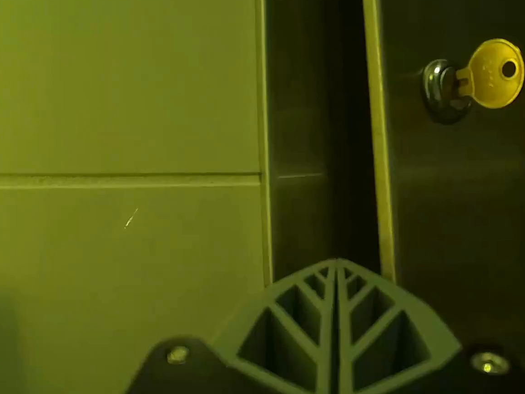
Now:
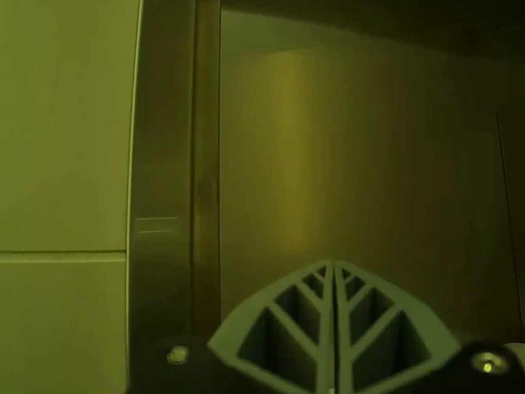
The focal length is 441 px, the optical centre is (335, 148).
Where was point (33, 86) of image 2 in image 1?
out of view
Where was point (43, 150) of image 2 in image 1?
[163, 57]
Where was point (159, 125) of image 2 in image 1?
[290, 35]
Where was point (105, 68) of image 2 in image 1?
out of view
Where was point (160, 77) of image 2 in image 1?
out of view
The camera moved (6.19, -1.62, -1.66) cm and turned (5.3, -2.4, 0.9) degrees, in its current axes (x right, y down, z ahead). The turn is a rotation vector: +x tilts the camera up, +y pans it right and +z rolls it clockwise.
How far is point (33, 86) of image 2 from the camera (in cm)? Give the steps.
In image 1: out of view, so can't triangulate
Depth by eye ≈ 16.2 cm
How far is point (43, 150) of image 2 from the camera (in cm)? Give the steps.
In image 1: (163, 57)
Lens distortion: too large to triangulate
Depth by eye ≈ 15.9 cm
